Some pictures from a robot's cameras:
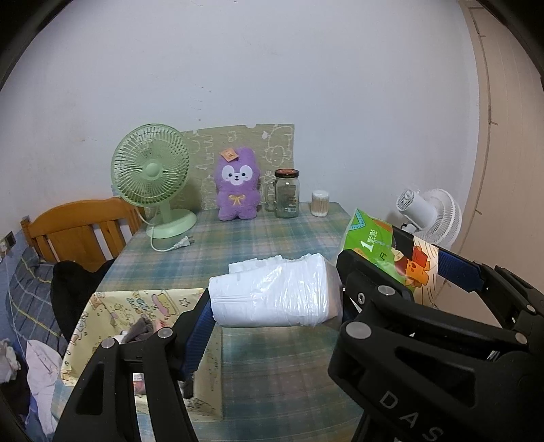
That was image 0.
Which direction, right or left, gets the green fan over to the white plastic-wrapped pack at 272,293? right
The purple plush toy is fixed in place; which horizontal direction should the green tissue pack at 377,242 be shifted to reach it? left
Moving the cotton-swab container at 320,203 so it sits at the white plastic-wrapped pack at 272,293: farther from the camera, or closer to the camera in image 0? closer
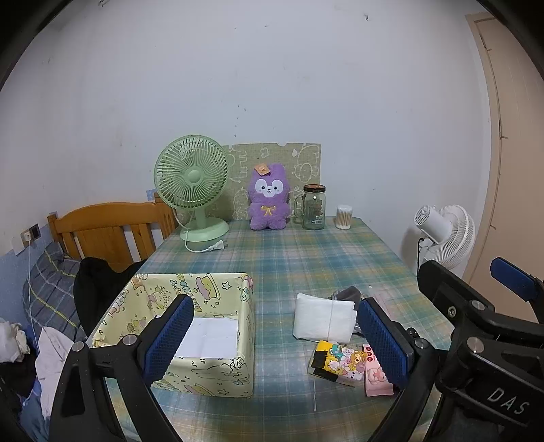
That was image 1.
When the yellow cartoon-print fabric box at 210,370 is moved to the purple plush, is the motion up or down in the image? up
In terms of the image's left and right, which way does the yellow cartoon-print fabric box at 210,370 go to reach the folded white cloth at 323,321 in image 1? right
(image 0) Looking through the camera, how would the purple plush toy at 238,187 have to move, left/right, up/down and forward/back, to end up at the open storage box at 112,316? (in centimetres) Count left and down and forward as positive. [15.7, 27.3, -34.4]
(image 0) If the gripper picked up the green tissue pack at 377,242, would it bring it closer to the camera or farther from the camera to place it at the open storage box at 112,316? farther
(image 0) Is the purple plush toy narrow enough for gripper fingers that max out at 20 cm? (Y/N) Y
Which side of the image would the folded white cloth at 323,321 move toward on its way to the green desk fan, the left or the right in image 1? left
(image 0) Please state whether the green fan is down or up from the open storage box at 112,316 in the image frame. up
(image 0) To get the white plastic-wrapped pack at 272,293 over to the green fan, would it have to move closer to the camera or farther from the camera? farther
